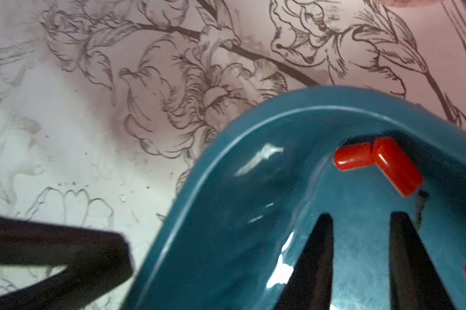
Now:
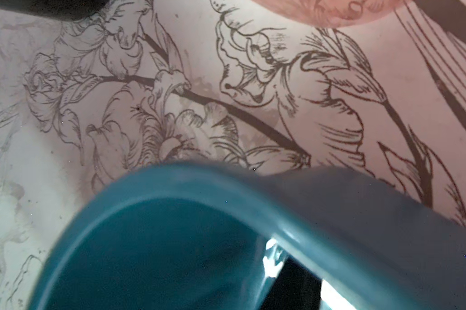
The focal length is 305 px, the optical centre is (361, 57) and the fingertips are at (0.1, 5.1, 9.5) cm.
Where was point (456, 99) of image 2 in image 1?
out of view
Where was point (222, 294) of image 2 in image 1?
[278, 214]
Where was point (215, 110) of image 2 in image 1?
[265, 65]
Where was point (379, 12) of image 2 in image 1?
[427, 0]
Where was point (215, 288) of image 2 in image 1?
[274, 211]
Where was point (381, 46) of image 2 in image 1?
[427, 27]
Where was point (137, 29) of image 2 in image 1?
out of view
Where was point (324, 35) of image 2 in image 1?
[376, 12]
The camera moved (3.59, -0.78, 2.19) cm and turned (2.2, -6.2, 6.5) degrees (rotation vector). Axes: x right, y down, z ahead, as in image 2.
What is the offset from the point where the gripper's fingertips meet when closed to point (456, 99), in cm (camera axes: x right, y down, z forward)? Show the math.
In image 1: out of view, so can't triangulate
Depth by eye ≈ 10.1 cm
Right of the camera = (x − centre x) × depth ÷ focal length = (456 − 361) × 10.1 ÷ 305 = 3.1 cm
Down from the camera = (y − centre y) × depth ÷ focal length = (99 − 57) × 10.1 ÷ 305 = 1.4 cm
Offset = (right, down, depth) − fingertips = (3.1, 1.4, 10.1) − (0.1, 5.1, 9.5) = (3.0, -3.7, 0.6) cm
Between the fingers? no
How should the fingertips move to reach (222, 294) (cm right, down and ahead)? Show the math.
In image 1: (278, 214)
Lens distortion: small
Corrected for the turn = (278, 214) rotated by (-2.2, 6.2, -6.5) degrees = (330, 232)
Parallax in x = 330 − 222 = 108 px
Pixels from centre = 330 − 361 = -31 px
Depth = (focal length × move right − pixels from centre × move ahead) ÷ parallax = (305 × 3.59 − (-31) × 2.19) ÷ 108 = (1094.95 − (-67.89)) ÷ 108 = 1162.84 ÷ 108 = 10.8 cm
Right of the camera ≈ -4.9 cm
Down from the camera ≈ 7.9 cm
Offset = (right, down, depth) − fingertips = (-4.9, 7.9, 10.8) − (0.1, 5.1, 9.5) = (-5.0, 2.8, 1.3) cm
Between the fingers? no
